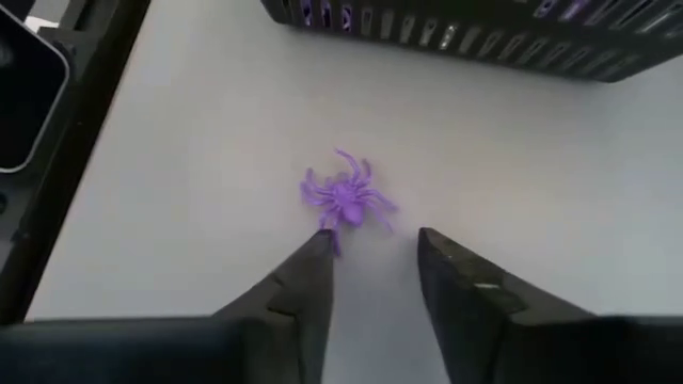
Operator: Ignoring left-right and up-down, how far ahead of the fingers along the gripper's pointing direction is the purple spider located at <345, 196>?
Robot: Roughly 10 millimeters.
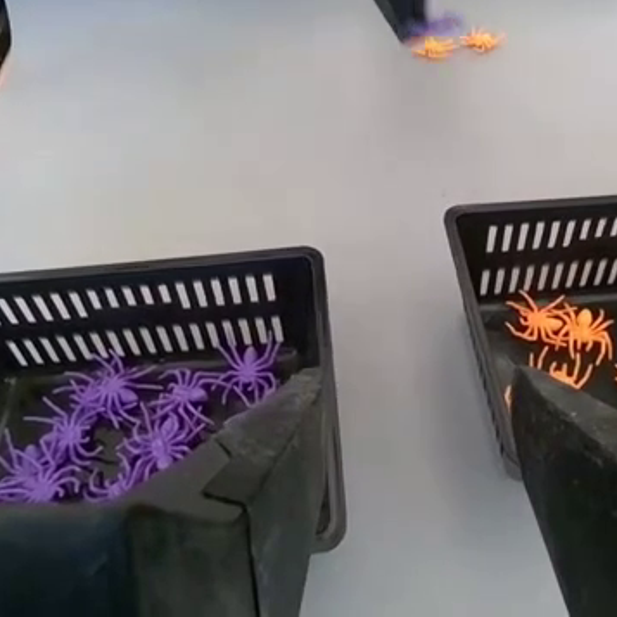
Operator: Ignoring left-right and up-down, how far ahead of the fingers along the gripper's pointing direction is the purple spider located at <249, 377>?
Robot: Roughly 118 millimeters.
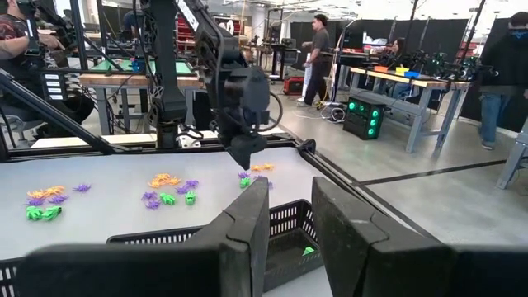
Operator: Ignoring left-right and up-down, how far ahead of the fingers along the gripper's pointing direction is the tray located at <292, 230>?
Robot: Roughly 291 millimeters.
